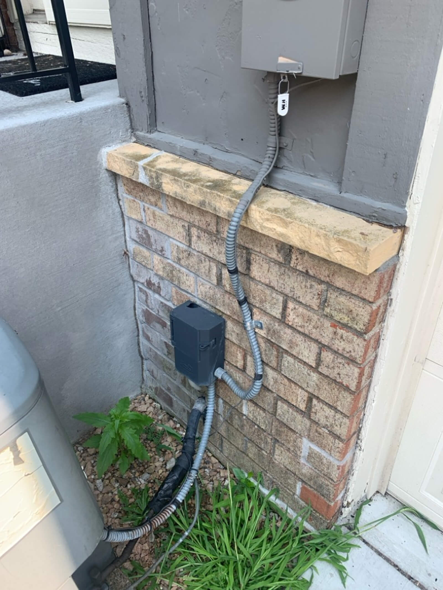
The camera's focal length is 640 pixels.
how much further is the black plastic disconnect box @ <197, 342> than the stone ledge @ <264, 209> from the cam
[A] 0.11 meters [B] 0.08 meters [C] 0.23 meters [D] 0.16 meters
[C]

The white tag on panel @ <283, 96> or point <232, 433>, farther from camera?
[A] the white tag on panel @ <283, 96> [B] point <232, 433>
[B]

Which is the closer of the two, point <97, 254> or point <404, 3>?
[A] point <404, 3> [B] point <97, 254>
[A]

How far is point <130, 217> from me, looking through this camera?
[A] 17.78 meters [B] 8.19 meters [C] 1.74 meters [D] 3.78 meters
[C]

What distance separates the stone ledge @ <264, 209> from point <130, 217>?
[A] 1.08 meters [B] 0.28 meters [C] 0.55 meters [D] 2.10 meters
[C]

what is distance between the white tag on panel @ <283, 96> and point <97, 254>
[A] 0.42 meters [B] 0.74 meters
[B]

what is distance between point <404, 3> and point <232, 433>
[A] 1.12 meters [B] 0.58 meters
[A]

